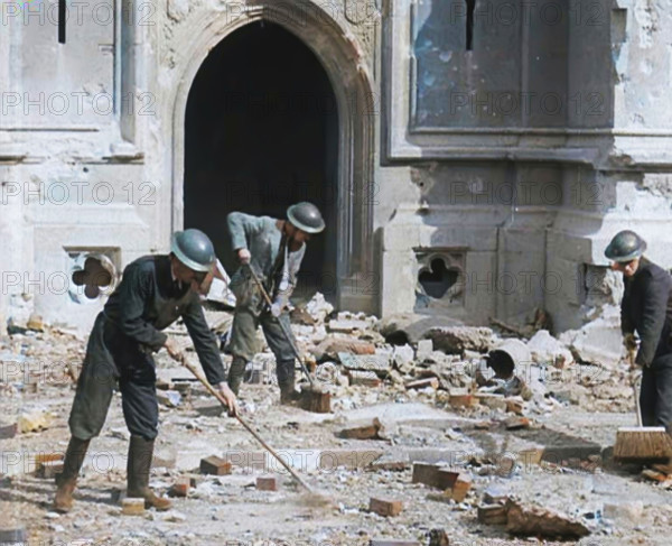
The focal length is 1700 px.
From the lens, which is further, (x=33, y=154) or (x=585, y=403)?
(x=33, y=154)

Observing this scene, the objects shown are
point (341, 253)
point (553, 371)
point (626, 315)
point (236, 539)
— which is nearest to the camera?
point (236, 539)

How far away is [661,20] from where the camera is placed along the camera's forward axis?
47.4ft

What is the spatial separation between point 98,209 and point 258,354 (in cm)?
215

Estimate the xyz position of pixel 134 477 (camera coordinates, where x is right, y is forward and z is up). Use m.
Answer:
(-1.10, 9.30, -1.11)

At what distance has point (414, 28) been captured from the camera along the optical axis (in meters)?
15.8

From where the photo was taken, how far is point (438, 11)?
1580 centimetres

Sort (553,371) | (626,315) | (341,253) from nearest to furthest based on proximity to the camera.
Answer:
(626,315) < (553,371) < (341,253)

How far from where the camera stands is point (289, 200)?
65.1 feet

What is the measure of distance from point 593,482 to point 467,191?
6.09m

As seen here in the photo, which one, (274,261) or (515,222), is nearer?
(274,261)

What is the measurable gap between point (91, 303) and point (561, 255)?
4226 millimetres

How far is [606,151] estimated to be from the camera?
48.2 ft

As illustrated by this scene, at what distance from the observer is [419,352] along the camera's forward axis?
14086mm

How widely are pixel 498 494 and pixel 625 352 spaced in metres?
4.54

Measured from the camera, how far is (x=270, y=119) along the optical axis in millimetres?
20031

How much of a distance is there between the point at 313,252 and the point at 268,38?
9.21 feet

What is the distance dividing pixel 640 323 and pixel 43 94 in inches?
255

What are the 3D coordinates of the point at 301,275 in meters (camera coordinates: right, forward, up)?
(-0.36, 17.95, -0.02)

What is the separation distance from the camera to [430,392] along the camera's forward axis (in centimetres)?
1284

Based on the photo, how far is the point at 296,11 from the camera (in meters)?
15.8

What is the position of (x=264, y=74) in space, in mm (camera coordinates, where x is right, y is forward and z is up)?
(-829, 19844, 2310)

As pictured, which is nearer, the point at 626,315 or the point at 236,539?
the point at 236,539
